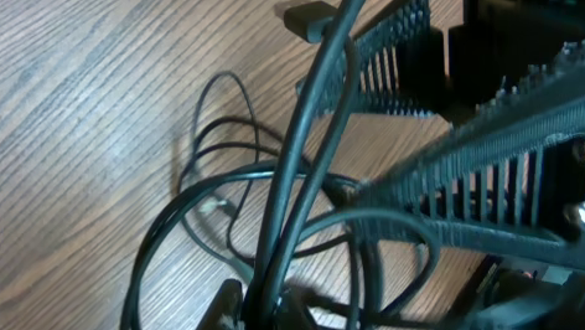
What's the camera's distance to pixel x=205, y=303?
~0.368 m.
Depth to pixel x=124, y=65, please.
~0.340 m.
Can you tell how far pixel x=465, y=223 is from the camera?
~0.124 m.
Distance of pixel x=491, y=97 from the lens?
~0.194 m.
What's the depth to pixel x=445, y=225?
~0.124 m.
0.5 m — is pixel x=148, y=298 closer than that to the camera? (yes/no)
Yes.
How far into the scene is pixel x=133, y=168, counting from the camera?
~0.341 m.
Distance, pixel x=491, y=97 to pixel x=445, y=225?
~0.098 m.
